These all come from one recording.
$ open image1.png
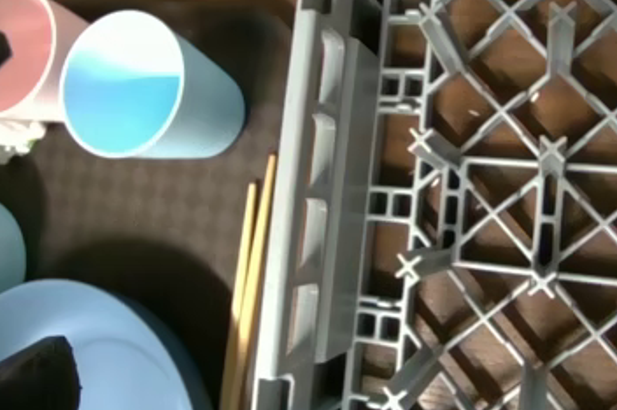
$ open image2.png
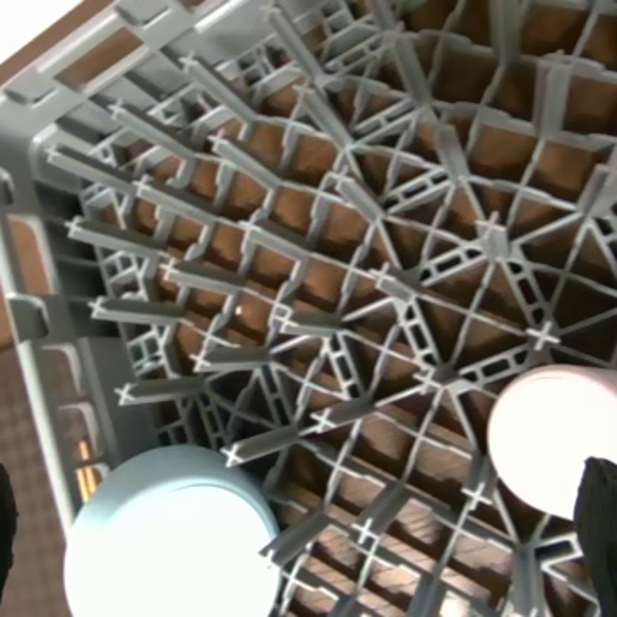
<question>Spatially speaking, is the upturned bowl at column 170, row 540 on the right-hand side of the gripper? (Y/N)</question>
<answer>N</answer>
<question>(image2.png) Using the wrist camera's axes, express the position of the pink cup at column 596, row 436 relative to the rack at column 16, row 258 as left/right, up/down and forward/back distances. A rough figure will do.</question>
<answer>right 29 centimeters, down 8 centimeters, back 14 centimeters</answer>
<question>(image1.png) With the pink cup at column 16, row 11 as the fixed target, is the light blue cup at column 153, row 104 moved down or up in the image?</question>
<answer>up</answer>
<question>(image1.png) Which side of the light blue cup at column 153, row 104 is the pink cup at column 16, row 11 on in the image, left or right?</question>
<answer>left</answer>
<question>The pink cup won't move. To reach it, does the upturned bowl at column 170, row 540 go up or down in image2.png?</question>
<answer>up</answer>
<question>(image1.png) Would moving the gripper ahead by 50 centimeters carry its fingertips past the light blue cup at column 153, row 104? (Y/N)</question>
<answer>Y</answer>
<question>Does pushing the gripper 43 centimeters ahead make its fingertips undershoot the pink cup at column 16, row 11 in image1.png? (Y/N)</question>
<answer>N</answer>
